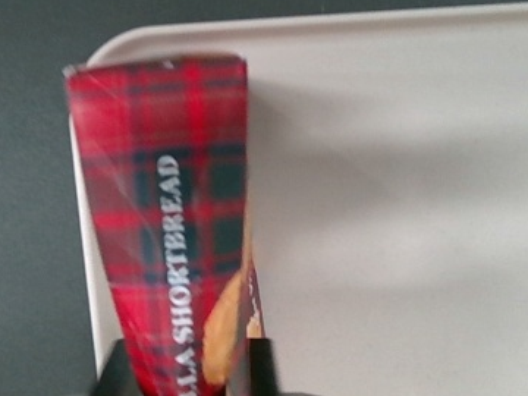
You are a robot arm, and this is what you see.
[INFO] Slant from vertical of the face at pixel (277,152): 89 degrees
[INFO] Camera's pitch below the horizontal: 80 degrees
